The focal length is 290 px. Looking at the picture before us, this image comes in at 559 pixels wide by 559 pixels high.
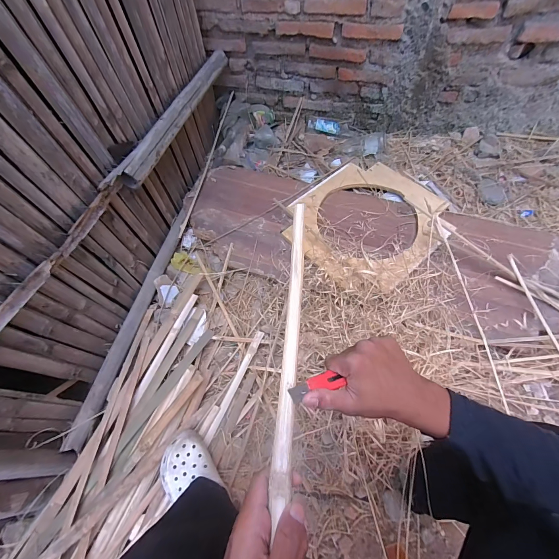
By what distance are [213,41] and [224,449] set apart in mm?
1401

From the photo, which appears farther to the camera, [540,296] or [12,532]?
[540,296]

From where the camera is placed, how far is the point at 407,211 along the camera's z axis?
95.9cm

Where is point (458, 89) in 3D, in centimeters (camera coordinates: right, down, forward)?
(66.3, -70.3, 105.7)

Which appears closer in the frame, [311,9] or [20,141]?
[20,141]

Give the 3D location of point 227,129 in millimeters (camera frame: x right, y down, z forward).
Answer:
(-215, -625, 1185)

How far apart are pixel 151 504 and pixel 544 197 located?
1473mm

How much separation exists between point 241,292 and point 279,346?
0.759 ft

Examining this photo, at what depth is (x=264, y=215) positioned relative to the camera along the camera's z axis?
3.309 ft

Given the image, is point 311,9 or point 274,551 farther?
point 311,9

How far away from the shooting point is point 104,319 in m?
0.771

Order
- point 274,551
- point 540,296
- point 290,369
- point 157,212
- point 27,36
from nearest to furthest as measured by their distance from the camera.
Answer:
point 274,551, point 290,369, point 27,36, point 540,296, point 157,212

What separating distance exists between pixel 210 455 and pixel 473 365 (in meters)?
0.681

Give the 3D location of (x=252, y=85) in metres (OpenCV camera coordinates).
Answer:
(-0.114, -0.824, 1.208)

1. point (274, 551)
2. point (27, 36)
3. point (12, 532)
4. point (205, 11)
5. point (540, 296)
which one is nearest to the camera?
point (274, 551)

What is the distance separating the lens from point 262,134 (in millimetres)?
1192

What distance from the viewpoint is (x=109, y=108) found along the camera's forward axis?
694 mm

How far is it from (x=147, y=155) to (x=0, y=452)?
0.721 meters

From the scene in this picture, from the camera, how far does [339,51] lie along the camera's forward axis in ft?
3.393

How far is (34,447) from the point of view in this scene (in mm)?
600

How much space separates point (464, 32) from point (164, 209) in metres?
1.145

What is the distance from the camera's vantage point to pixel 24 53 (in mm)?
511

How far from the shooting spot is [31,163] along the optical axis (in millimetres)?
554
